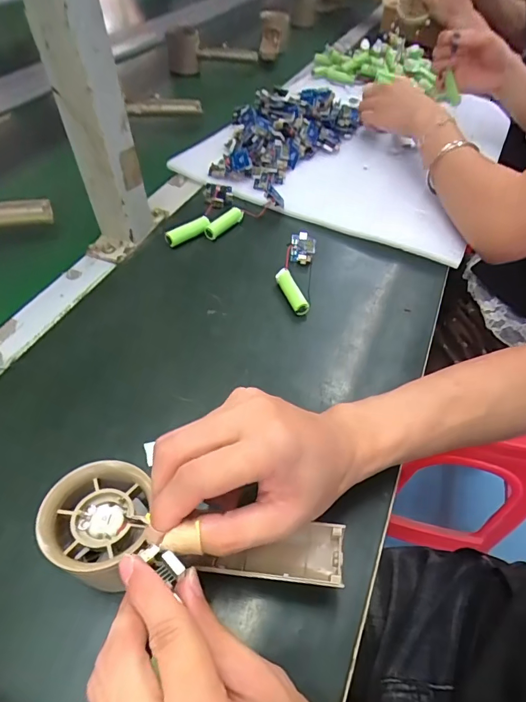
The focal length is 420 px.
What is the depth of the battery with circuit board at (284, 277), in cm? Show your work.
Edge pixels: (304, 231), (296, 316)
Actual size ≈ 8.3 cm
Size in pixels = sqrt((304 - 296)^2 + (316 - 231)^2) = 85 px
Distance = focal length * actual size / size in pixels = 420 * 8.3 / 85 = 41.0 cm
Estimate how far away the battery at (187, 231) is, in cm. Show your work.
Edge pixels: (165, 241), (209, 220)
Actual size ≈ 4.9 cm
Size in pixels = sqrt((209 - 165)^2 + (241 - 220)^2) = 49 px
Distance = focal length * actual size / size in pixels = 420 * 4.9 / 49 = 42.0 cm
